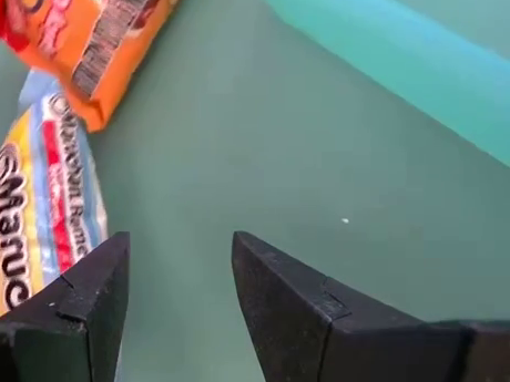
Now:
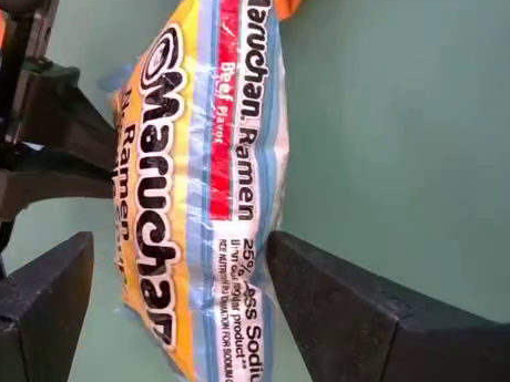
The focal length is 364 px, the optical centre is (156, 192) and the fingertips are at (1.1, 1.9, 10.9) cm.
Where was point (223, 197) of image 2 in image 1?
[67, 256]
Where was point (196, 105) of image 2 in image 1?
[37, 195]
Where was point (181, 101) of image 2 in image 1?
[25, 194]
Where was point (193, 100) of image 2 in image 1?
[34, 192]
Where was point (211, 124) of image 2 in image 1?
[49, 207]
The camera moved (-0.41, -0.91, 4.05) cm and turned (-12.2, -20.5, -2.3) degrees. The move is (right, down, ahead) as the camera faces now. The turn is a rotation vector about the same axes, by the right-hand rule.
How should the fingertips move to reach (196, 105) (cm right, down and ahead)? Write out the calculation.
Same point in image 1: (37, 195)
Lens distortion: small
With the camera's turn undone = (37, 195) rotated by (12.2, 20.5, 2.3) degrees = (172, 115)
Parallax in x = 172 − 196 = -24 px
Pixels from centre = 172 − 156 = 16 px
Depth = (focal length × move right − pixels from centre × move ahead) / parallax = (364 × (-0.41) − 16 × 4.05) / (-24) = (-149.24 − 64.8) / (-24) = -214.04 / (-24) = 8.9 cm
Right of the camera = (x − centre x) × depth / focal length = (196 − 156) × 8.9 / 364 = 1.0 cm
Down from the camera = (y − centre y) × depth / focal length = (105 − 192) × 8.9 / 364 = -2.1 cm
Offset = (right, down, depth) − fingertips = (1.0, -2.1, 8.9) − (1.1, 1.9, 10.9) = (-0.1, -4.0, -2.0) cm
Is that point where the fingertips would close? no
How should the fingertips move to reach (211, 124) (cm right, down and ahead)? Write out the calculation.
Same point in image 1: (49, 207)
Lens distortion: small
With the camera's turn undone = (49, 207) rotated by (12.2, 20.5, 2.3) degrees = (183, 127)
Parallax in x = 183 − 211 = -28 px
Pixels from centre = 183 − 156 = 27 px
Depth = (focal length × move right − pixels from centre × move ahead) / parallax = (364 × (-0.41) − 27 × 4.05) / (-28) = (-149.24 − 109.35) / (-28) = -258.59 / (-28) = 9.2 cm
Right of the camera = (x − centre x) × depth / focal length = (211 − 156) × 9.2 / 364 = 1.4 cm
Down from the camera = (y − centre y) × depth / focal length = (124 − 192) × 9.2 / 364 = -1.7 cm
Offset = (right, down, depth) − fingertips = (1.4, -1.7, 9.2) − (1.1, 1.9, 10.9) = (0.3, -3.6, -1.7) cm
Is that point where the fingertips would close? no
